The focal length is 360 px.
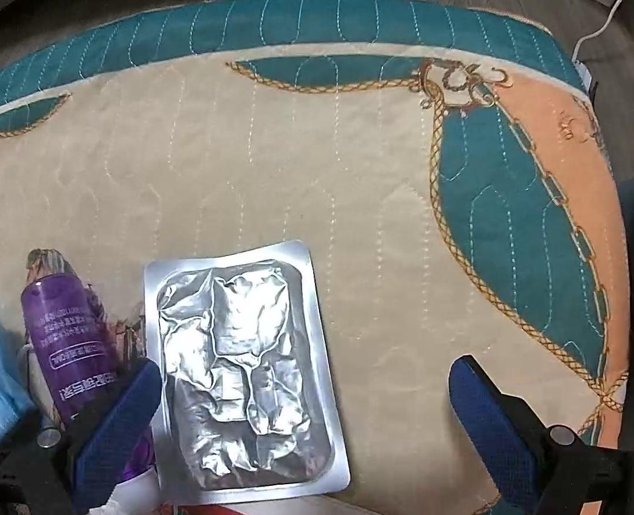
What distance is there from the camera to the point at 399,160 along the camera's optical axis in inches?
5.66

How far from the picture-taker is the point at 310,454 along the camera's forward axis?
0.352ft

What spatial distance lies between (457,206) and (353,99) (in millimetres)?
65

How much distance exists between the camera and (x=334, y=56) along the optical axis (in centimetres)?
15.0

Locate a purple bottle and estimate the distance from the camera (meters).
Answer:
(71, 343), 0.115 meters

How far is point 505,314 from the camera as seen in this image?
0.420 ft

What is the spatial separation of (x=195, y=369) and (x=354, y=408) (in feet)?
0.200

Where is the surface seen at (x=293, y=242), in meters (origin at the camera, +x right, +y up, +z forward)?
(-0.009, 0.006, 0.142)

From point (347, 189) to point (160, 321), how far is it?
9.0 cm

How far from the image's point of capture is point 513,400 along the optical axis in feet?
0.262

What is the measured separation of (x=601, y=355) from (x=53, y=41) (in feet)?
2.925

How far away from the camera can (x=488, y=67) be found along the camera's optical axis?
14.6cm

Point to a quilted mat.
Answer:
(310, 163)

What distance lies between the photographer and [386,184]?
5.62 inches

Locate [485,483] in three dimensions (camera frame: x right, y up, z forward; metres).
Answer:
(0.071, -0.092, 0.114)

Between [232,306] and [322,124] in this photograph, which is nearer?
[232,306]

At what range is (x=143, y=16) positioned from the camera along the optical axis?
161 mm

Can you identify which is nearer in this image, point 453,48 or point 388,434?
point 388,434

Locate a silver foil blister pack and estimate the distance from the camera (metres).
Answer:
(246,372), 0.115 metres
